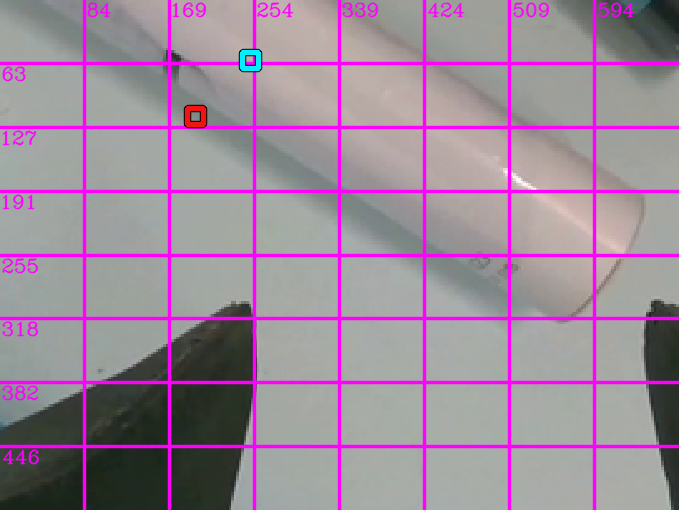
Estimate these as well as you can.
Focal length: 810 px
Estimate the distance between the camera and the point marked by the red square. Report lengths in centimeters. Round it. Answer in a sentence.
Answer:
The estimated depth of the point marked by the red square from the camera is 35cm.
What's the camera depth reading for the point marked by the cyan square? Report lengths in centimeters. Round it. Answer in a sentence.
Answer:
The depth of the point marked by the cyan square is 31cm.
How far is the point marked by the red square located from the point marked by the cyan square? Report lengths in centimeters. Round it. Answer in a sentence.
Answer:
The distance of the point marked by the red square from the point marked by the cyan square is about 6cm.
